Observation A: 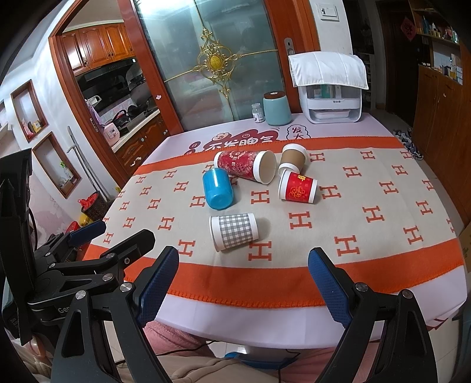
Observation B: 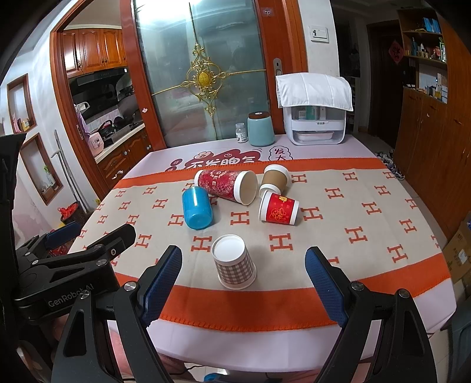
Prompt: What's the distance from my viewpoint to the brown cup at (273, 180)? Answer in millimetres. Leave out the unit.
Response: 448

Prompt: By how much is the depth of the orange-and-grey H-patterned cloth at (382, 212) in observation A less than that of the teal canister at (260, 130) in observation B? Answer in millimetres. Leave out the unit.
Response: 376

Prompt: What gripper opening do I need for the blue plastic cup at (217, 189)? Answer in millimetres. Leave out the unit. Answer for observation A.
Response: 69

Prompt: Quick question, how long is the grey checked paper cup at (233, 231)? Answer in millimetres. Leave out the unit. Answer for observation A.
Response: 87

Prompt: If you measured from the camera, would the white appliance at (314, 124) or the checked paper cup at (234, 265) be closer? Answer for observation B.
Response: checked paper cup

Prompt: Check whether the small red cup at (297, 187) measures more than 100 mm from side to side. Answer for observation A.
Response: no

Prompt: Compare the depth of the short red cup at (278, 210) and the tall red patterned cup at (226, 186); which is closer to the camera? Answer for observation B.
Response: short red cup

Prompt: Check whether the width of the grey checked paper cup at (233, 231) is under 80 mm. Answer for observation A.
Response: yes

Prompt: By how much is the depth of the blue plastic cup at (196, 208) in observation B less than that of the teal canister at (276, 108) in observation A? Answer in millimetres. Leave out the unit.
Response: 247

